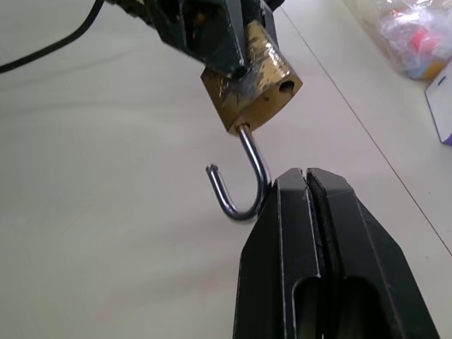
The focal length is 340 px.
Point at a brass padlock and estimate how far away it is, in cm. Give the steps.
Position in the image: (248, 100)
Edges: (214, 104), (281, 55)
Span in the image = sqrt((281 - 214)^2 + (104 - 55)^2) = 83 px
Physical span: about 2.6 cm
Distance from the camera = focal length * physical span / span in the image = 340 * 2.6 / 83 = 10.7 cm
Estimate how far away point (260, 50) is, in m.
0.10
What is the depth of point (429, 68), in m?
0.39
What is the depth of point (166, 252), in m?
0.20
